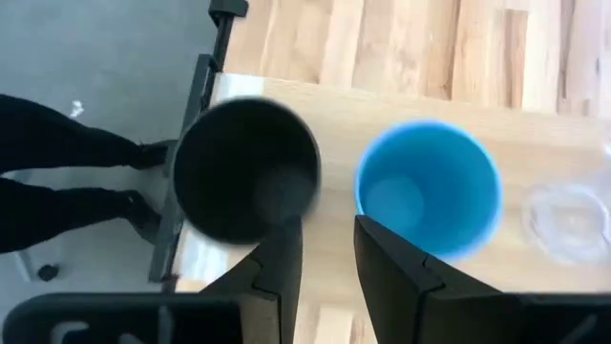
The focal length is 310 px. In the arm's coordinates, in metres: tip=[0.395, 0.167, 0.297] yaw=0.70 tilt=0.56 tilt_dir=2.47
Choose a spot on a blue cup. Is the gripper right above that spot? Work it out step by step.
Blue cup: pixel (430, 186)
Where the gripper would land: (338, 229)
Offset right in the picture ≈ 0.074 m
Offset up in the picture ≈ 0.034 m
Picture right, in the arm's axes = (cos(yaw), sin(yaw)) = (cos(0.70), sin(0.70)) = (0.765, 0.644)
Picture up, in the arm's axes = (-sin(yaw), cos(yaw)) = (-0.644, 0.765)
Move = offset right × picture right + offset up × picture up = 0.074 × (0.765, 0.644) + 0.034 × (-0.644, 0.765) = (0.035, 0.074) m
Target = tip + move = (0.395, 0.167) + (0.035, 0.074) = (0.430, 0.241) m
Length of the move = √(0.035² + 0.074²) = 0.082 m
Lined up (within 0.02 m)? 0.082 ≥ 0.02, so no
